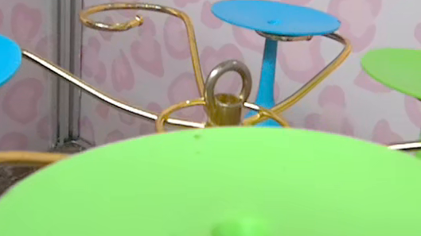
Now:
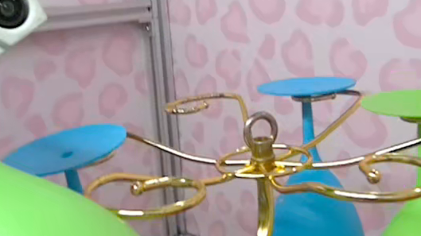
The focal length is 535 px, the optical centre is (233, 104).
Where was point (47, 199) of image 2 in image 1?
moved
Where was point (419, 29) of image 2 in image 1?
out of view
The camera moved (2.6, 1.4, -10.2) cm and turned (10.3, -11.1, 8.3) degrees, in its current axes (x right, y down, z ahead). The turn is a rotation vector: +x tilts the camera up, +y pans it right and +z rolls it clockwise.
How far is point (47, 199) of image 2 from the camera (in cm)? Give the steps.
In image 1: it moved, so can't triangulate
Depth by eye ≈ 18.2 cm
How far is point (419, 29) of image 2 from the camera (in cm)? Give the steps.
In image 1: out of view, so can't triangulate
Depth by eye ≈ 63.2 cm
